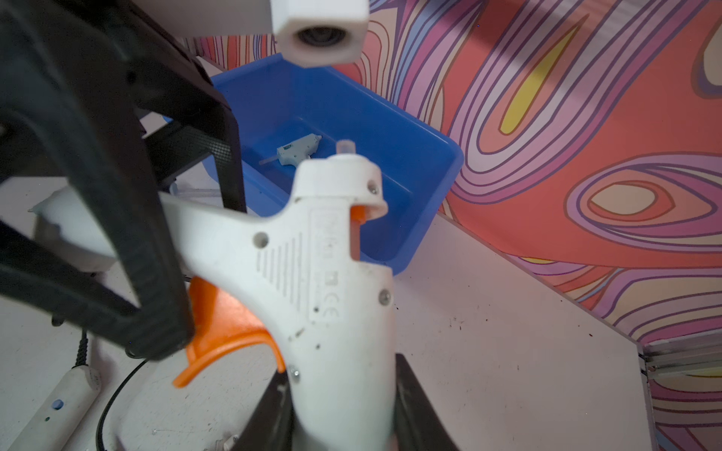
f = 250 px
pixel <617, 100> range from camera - 0.33 meters.
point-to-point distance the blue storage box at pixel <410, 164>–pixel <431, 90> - 0.13 meters.
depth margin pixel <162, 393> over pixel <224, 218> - 0.20 meters.
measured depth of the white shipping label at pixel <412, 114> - Can't see any white shipping label.
